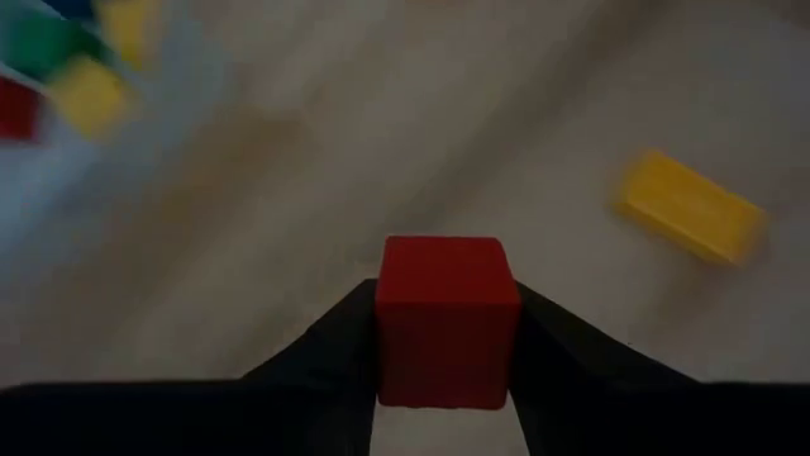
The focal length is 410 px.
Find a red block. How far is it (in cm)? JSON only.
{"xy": [448, 298], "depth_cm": 8.4}
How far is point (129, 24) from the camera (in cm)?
20.3
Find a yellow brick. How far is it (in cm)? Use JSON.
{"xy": [671, 198], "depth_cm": 20.8}
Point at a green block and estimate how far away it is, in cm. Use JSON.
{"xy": [46, 38], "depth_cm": 20.5}
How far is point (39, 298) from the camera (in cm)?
23.5
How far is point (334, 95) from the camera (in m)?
0.237
